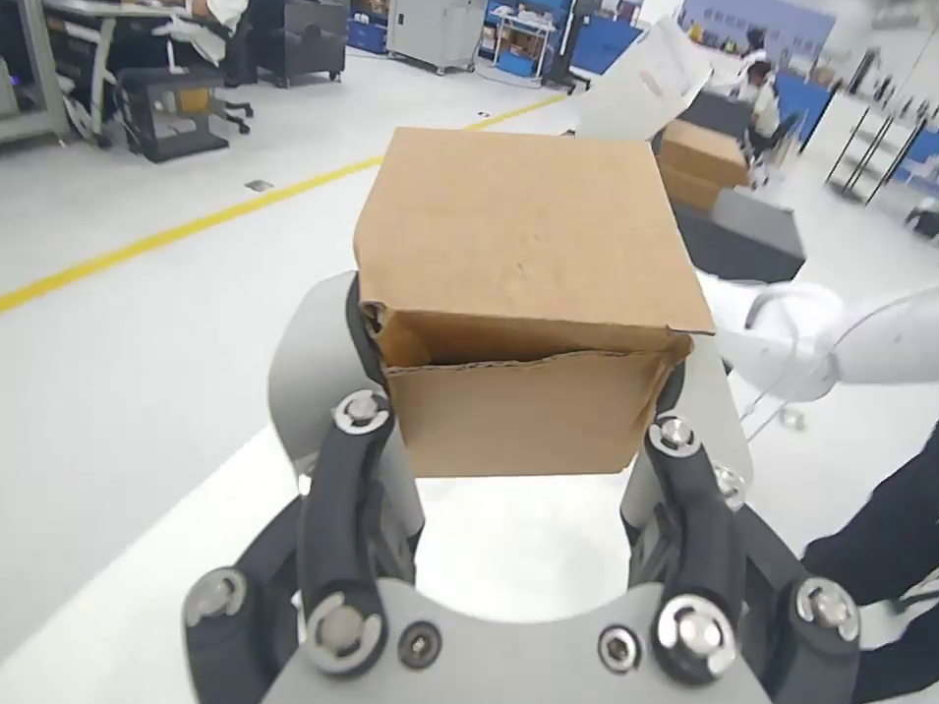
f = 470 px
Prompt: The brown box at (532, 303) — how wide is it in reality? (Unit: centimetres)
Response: 7.3 centimetres

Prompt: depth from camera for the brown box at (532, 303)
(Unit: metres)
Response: 0.097 metres

